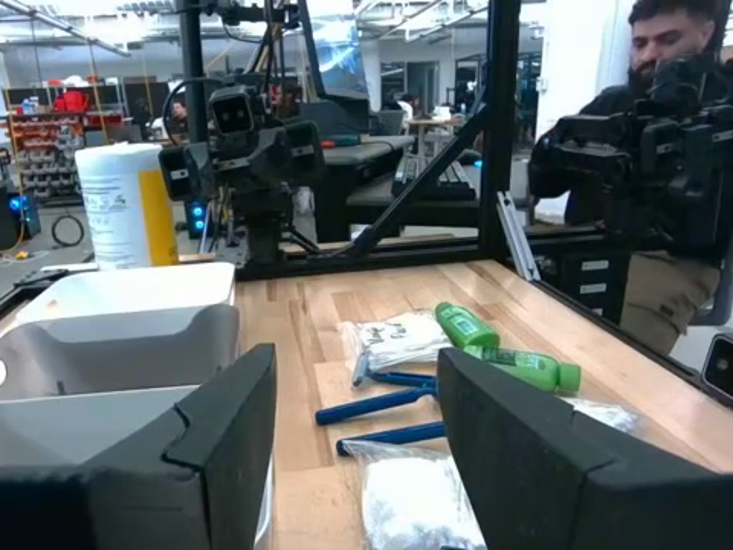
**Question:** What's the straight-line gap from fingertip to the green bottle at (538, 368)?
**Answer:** Around 31.1 cm

